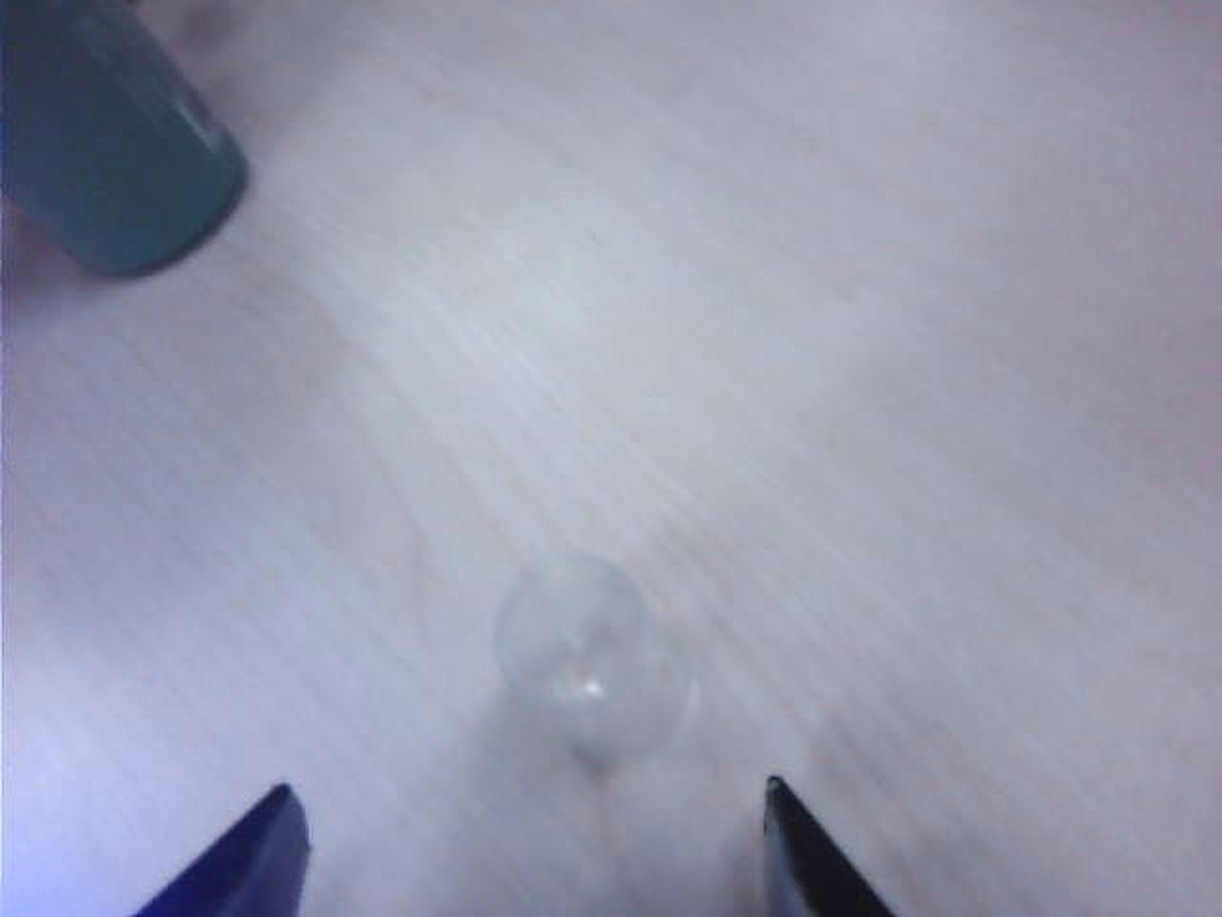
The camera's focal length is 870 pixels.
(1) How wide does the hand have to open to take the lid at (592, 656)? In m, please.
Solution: 0.024 m
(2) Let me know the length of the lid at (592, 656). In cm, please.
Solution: 3.5 cm
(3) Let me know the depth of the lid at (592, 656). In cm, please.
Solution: 13.4 cm
